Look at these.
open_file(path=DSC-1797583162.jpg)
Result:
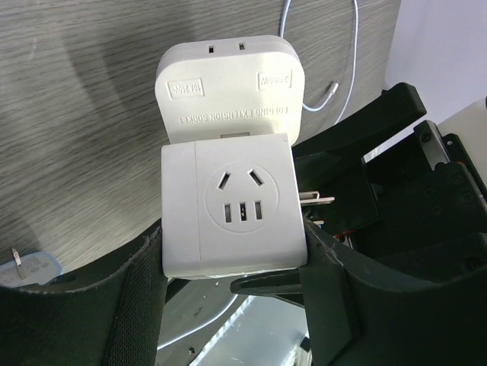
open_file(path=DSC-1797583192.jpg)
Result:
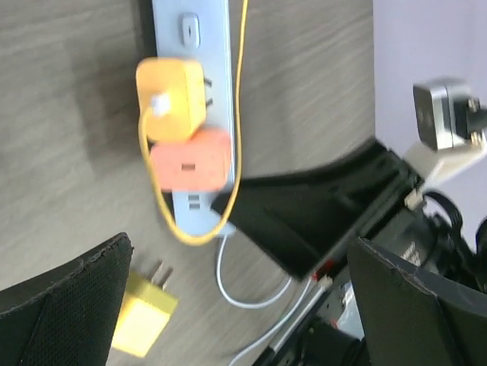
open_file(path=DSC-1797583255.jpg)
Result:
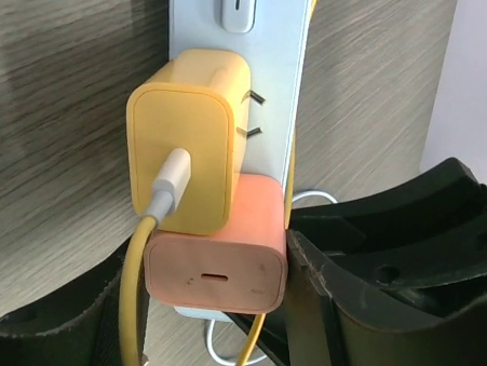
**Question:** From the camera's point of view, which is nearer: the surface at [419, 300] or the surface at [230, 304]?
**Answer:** The surface at [230, 304]

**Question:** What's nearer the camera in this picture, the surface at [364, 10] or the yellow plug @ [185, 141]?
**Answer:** The yellow plug @ [185, 141]

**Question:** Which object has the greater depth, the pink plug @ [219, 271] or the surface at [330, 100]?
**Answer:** The surface at [330, 100]

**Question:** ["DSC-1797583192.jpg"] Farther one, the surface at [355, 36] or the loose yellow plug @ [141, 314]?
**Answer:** The surface at [355, 36]

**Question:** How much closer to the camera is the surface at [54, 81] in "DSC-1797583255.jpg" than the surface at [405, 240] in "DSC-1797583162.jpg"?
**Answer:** 37 mm

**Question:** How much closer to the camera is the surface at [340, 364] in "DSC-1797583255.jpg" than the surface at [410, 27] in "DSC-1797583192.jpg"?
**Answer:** 410 mm

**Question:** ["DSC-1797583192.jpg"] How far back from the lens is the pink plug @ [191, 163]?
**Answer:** ~206 mm

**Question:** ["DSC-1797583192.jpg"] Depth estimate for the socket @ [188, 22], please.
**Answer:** ~214 mm

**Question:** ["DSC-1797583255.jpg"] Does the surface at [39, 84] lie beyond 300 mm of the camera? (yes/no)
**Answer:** No

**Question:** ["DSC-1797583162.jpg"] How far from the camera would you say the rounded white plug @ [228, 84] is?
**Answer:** ~127 mm

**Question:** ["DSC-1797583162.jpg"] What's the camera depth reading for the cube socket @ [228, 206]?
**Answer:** ~124 mm

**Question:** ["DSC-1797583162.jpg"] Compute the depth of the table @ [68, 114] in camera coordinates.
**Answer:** ~139 mm

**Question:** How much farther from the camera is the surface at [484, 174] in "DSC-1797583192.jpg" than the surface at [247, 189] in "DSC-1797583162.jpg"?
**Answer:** 402 mm

